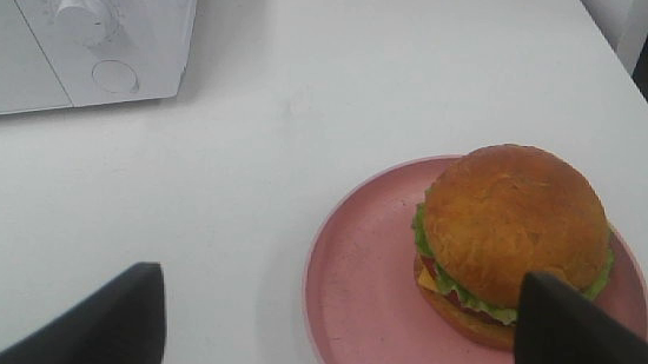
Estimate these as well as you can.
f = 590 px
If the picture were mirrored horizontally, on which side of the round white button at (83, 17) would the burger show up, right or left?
left
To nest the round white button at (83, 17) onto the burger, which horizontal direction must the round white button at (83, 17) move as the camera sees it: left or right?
right
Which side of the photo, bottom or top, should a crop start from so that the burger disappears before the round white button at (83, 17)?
bottom
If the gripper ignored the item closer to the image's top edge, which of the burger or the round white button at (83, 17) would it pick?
the burger
